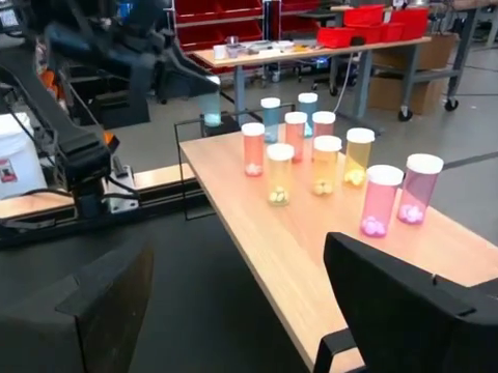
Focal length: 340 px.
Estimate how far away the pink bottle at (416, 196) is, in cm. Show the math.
Real size ≈ 6.6 cm
Edge pixels: (410, 224), (427, 154)
Size in the image = sqrt((427 - 410)^2 + (224 - 154)^2) = 72 px
Distance from the camera = focal length * real size / size in the image = 340 * 6.6 / 72 = 31.2 cm
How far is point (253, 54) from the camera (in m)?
2.485
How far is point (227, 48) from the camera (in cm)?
251.0
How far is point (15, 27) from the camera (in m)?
0.501
